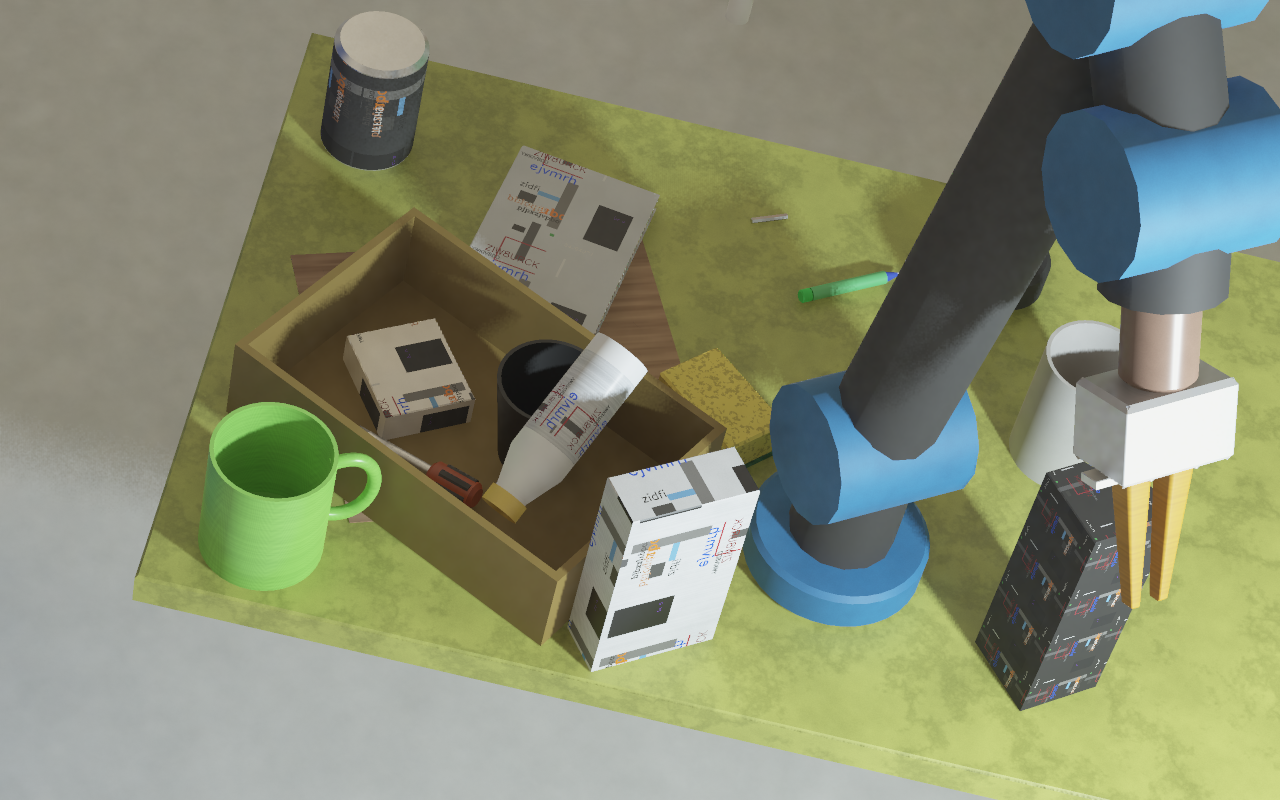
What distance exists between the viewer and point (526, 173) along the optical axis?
2669mm

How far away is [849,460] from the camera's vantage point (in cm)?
232.5

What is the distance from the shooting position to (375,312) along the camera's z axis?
256.3 centimetres

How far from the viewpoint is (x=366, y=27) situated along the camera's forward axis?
2.610 metres

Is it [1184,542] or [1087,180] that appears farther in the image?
[1184,542]

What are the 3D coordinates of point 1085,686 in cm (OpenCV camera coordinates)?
(32.3, 20.8, 244.6)

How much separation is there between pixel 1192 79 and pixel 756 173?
2.750 ft

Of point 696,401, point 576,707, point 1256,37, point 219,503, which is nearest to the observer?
point 219,503

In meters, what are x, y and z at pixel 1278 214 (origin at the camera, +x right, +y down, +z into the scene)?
(0.372, -0.108, 1.968)

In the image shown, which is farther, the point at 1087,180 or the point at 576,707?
the point at 576,707

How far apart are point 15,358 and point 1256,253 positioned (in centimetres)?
142.5

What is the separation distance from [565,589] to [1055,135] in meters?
0.559

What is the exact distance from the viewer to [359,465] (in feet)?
7.747

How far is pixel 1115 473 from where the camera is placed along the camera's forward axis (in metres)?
2.027

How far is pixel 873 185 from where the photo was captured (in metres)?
2.756

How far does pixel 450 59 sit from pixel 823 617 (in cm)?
157.0

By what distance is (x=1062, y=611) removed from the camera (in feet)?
7.680

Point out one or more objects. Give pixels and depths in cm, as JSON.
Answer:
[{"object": "box", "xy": [408, 379], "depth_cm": 248.8}, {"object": "pen", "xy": [845, 286], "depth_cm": 266.2}]
